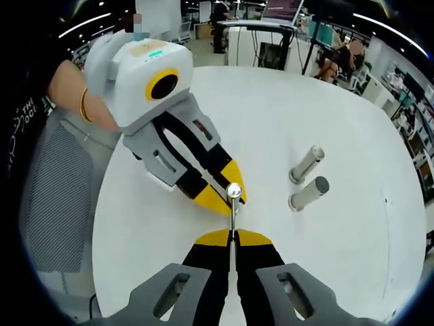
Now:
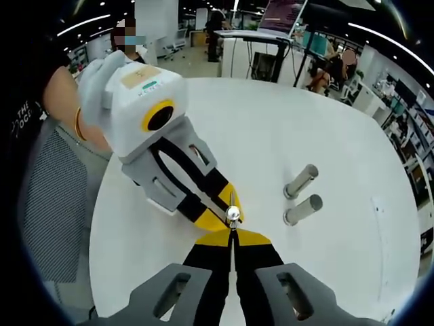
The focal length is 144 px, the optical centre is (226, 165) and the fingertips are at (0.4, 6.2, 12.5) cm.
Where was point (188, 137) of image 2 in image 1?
[192, 112]
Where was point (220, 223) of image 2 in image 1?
[221, 201]
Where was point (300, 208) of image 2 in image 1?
[306, 193]
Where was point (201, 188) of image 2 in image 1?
[202, 164]
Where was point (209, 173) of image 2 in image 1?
[212, 149]
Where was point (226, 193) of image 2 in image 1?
[228, 169]
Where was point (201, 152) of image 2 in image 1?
[204, 127]
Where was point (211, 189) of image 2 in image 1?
[214, 166]
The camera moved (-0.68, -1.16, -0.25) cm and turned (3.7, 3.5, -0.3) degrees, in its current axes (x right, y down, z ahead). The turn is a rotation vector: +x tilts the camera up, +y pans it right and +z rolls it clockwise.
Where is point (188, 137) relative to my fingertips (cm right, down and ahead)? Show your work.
Same point in image 1: (192, 112)
Lens distortion: too large to triangulate
Depth by eye ≈ 13.9 cm
Right of the camera = (x - centre x) × depth / focal length = (188 - 226) × 13.9 / 144 = -3.7 cm
Down from the camera = (y - centre y) × depth / focal length = (137 - 165) × 13.9 / 144 = -2.7 cm
From the fingertips = (right, down, depth) - fingertips = (-3.7, -2.7, 13.9) - (0.4, 6.2, 12.5) = (-4.1, -8.9, 1.4) cm
If I closed now, would that point be between the fingertips? no
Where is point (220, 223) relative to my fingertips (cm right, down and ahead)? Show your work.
Same point in image 1: (221, 201)
Lens distortion: too large to triangulate
Depth by eye ≈ 13.4 cm
Right of the camera ≈ -0.5 cm
Down from the camera ≈ 5.6 cm
From the fingertips = (right, down, depth) - fingertips = (-0.5, 5.6, 13.4) - (0.4, 6.2, 12.5) = (-0.9, -0.6, 0.9) cm
If I closed now, would that point be between the fingertips? maybe
